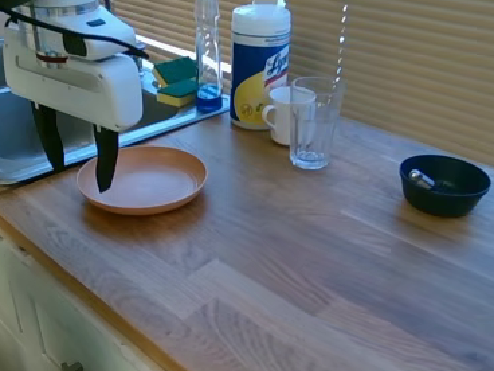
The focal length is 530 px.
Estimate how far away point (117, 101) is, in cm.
54.8
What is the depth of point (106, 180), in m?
0.65
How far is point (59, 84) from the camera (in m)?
0.59
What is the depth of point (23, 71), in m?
0.62
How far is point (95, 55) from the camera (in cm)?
52.2
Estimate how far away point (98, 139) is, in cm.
60.7
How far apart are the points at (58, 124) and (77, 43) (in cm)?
16.6
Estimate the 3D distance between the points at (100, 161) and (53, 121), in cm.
9.4
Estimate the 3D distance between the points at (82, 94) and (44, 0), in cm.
10.2
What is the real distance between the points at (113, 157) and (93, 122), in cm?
5.3
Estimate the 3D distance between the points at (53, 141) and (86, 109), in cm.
11.1
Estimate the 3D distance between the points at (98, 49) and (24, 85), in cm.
16.2
